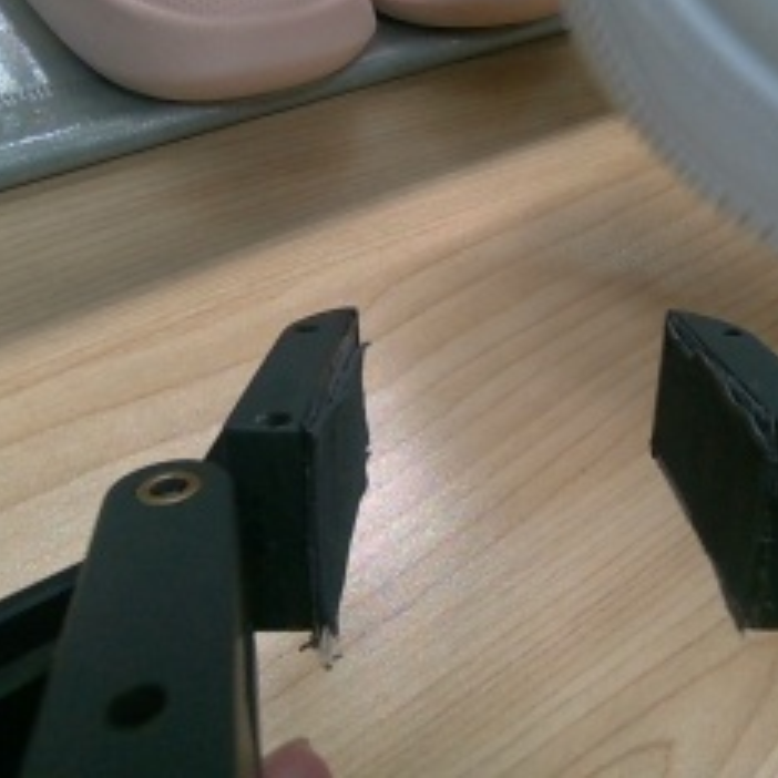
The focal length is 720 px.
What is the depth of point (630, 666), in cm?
15.7
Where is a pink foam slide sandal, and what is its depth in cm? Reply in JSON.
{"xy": [187, 38], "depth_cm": 17.8}
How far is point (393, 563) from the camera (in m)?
0.156
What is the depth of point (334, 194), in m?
0.208
